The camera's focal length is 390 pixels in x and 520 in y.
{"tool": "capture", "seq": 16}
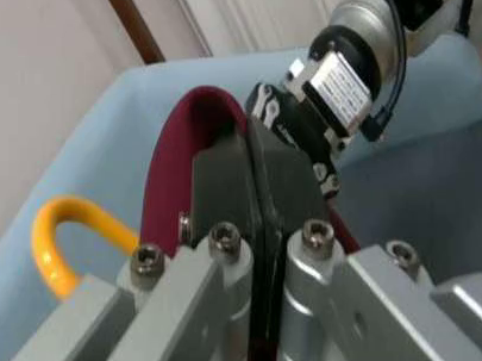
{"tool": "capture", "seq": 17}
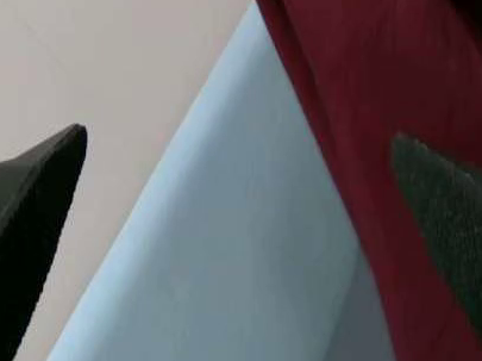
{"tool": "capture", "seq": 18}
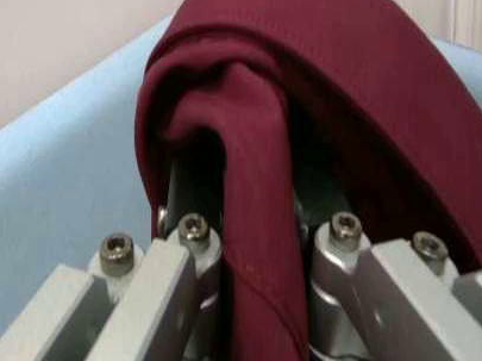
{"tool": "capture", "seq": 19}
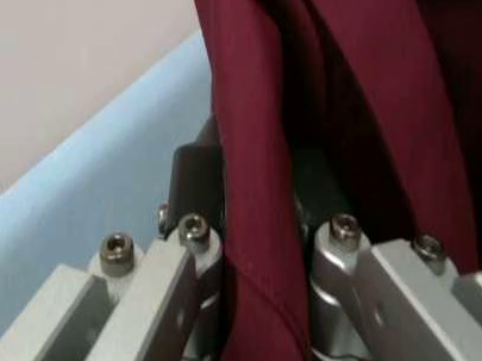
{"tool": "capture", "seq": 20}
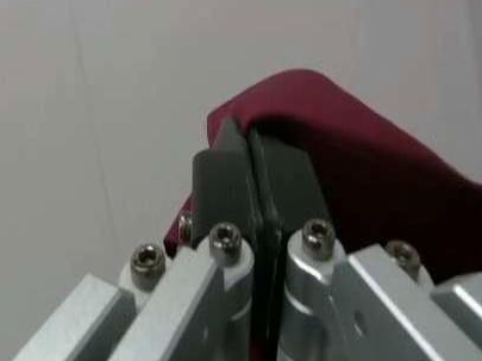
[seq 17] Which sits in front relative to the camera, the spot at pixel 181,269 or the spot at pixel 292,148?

the spot at pixel 181,269

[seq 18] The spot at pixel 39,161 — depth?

55.0 centimetres

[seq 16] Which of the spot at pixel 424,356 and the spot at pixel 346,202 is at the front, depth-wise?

the spot at pixel 424,356

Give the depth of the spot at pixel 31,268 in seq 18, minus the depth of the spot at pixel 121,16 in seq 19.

-26.5 centimetres

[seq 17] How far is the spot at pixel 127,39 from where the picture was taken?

75.1 centimetres

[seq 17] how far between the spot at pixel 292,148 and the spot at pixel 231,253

18.8 centimetres

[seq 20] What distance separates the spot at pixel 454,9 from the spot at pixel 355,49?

23.3 centimetres

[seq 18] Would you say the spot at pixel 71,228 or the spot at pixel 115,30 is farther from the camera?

the spot at pixel 115,30

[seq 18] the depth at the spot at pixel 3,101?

62.6 centimetres

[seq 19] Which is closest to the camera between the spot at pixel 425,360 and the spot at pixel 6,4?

the spot at pixel 425,360

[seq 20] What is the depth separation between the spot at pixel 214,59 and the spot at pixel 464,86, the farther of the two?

15.8 centimetres

